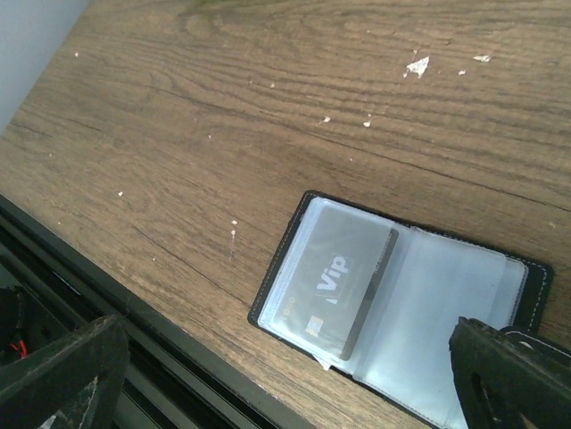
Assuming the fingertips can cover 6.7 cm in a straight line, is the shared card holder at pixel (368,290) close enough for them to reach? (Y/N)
N
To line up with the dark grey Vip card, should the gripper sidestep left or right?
right
